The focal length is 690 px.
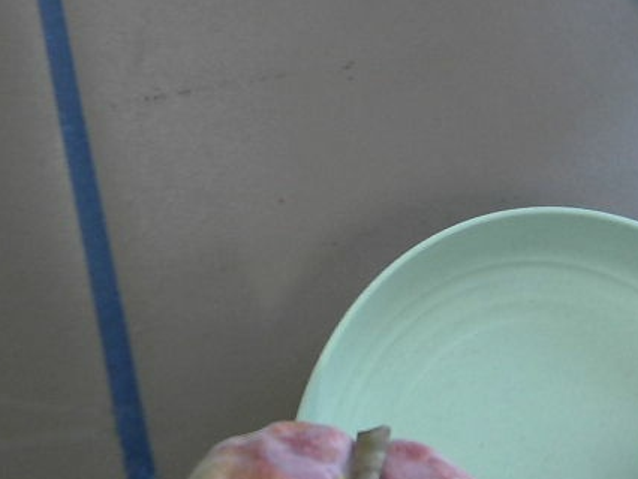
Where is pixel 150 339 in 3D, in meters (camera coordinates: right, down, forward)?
(-0.063, 0.037, 0.259)

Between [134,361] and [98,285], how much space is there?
0.106ft

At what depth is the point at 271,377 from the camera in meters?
0.264

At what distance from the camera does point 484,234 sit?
276 mm

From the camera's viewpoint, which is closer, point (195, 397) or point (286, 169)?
point (195, 397)

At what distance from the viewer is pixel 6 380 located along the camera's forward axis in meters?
0.242

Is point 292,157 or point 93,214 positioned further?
point 292,157

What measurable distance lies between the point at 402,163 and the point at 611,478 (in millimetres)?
148

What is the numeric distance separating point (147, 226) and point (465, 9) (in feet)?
0.629

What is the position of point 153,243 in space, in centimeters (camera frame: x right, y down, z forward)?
(-6.5, 0.2, 27.0)

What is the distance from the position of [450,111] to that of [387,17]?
56 mm

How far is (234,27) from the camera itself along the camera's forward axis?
31.0 centimetres

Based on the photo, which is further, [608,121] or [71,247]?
[608,121]

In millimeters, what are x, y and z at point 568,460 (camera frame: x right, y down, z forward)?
(94, 84, 275)

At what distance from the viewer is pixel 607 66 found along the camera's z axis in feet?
1.153

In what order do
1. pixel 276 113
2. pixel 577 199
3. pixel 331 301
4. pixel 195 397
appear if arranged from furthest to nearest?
pixel 577 199 > pixel 276 113 > pixel 331 301 > pixel 195 397

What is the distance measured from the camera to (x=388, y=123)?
0.312 meters

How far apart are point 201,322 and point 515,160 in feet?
0.528

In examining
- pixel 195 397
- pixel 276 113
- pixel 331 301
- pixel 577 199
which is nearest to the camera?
pixel 195 397

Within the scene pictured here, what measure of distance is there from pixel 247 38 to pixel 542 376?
0.191m

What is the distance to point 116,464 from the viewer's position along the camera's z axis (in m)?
0.242

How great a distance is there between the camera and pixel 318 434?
0.526 ft

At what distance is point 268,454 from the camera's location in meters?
0.152
